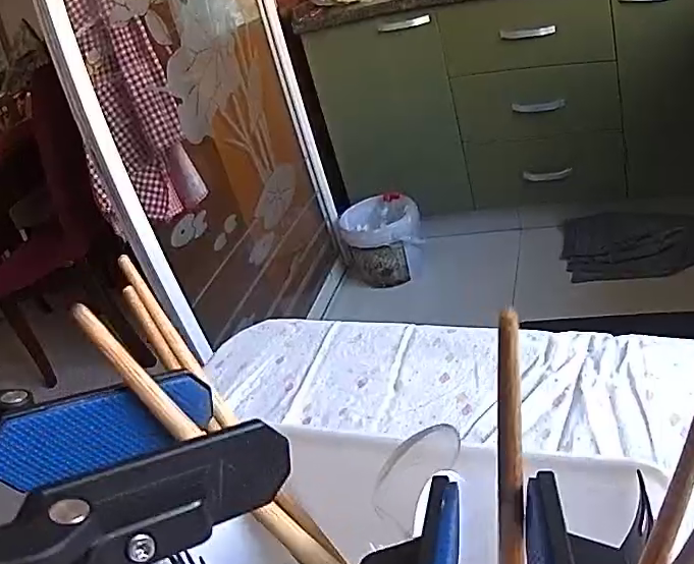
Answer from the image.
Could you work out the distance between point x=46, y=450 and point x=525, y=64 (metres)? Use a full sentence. Measured in 3D, the distance from point x=46, y=450 to point x=525, y=64 is 1.687 metres.
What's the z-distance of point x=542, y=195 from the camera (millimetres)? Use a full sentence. From where the picture was taken, point x=542, y=195 is about 1822 millimetres away.
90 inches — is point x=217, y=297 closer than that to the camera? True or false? true
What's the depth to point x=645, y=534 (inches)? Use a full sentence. In this image, the depth of point x=645, y=534 is roughly 5.3 inches.
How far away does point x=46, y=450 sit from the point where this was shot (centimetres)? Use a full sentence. Along the camera's viewing axis, point x=46, y=450 is 12.6 centimetres out.
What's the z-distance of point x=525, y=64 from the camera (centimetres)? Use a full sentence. Point x=525, y=64 has a depth from the camera of 159.6 centimetres.
